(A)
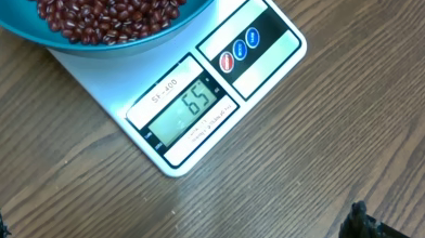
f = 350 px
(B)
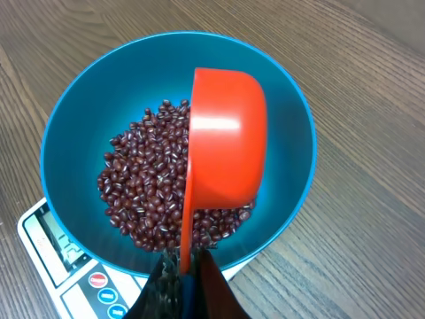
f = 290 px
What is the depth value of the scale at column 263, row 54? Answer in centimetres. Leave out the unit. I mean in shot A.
27.4
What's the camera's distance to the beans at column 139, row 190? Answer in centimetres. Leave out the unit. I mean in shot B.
20.8
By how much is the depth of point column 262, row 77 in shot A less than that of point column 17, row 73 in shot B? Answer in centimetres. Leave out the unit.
5.6
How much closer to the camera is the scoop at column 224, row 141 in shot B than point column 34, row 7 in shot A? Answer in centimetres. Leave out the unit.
12.0
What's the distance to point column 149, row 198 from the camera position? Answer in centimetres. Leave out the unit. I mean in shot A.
25.9
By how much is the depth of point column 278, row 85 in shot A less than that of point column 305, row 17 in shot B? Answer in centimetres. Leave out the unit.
7.0
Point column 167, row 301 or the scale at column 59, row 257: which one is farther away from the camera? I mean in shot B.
scale at column 59, row 257
